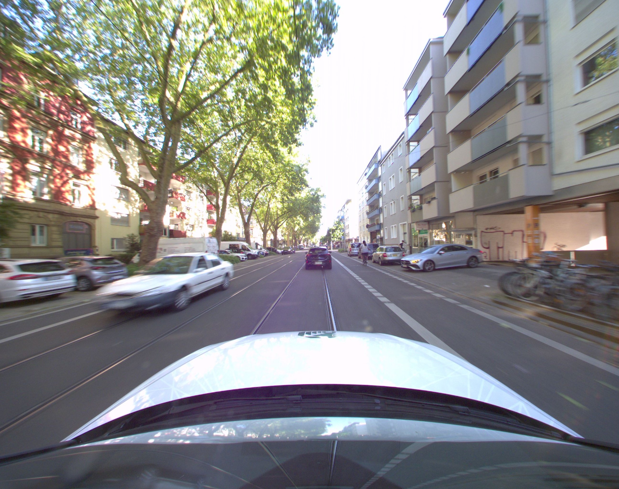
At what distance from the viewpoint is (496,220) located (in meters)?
15.8

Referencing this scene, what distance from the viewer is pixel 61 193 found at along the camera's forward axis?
62.4 feet

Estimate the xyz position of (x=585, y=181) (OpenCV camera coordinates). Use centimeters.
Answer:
(1105, -247, 940)

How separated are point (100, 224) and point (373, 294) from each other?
27.6 m

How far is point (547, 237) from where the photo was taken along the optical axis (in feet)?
51.8

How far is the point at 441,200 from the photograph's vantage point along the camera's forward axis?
723 inches

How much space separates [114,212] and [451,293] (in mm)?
30690

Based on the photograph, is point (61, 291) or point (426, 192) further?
point (426, 192)

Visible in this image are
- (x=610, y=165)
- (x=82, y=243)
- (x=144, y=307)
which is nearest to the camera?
(x=144, y=307)

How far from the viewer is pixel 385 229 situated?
36.8m

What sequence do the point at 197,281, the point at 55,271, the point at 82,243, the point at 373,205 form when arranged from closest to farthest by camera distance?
the point at 197,281, the point at 55,271, the point at 82,243, the point at 373,205

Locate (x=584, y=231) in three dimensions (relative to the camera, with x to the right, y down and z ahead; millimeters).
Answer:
(18341, -760, 15716)

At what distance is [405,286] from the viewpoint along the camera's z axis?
8608 mm

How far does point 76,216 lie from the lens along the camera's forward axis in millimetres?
20285

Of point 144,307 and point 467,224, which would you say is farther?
point 467,224

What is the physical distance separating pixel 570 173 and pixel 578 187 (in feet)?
2.31

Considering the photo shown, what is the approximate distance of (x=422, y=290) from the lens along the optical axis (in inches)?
310

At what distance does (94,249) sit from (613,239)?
122 ft

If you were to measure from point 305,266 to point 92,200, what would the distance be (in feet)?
70.4

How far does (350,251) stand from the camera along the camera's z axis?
31.7m

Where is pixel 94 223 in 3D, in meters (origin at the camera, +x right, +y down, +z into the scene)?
(-20.77, -1.88, 21.95)

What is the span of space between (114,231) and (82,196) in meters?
4.21
